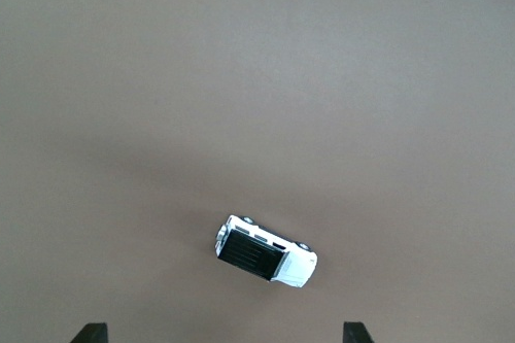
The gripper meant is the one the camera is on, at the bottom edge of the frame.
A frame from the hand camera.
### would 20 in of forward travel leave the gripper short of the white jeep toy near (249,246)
No.

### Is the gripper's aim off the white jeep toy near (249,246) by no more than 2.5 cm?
No.

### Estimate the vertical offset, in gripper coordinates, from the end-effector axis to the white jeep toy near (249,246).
1.7 in down.

